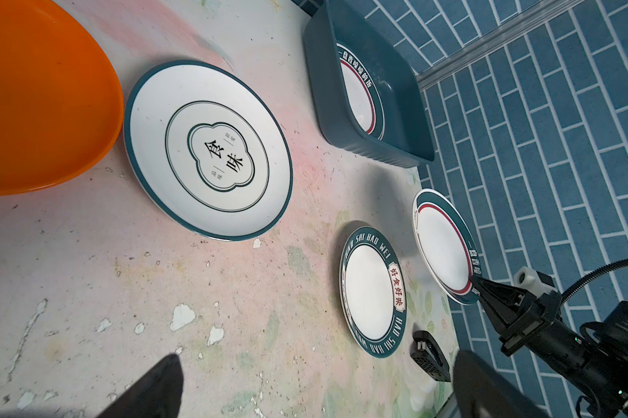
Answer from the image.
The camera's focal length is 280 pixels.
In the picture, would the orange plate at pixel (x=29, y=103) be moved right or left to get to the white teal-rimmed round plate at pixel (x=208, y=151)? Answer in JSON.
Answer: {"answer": "right"}
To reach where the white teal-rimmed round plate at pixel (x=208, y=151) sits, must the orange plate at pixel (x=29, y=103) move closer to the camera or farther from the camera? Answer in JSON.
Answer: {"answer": "farther"}
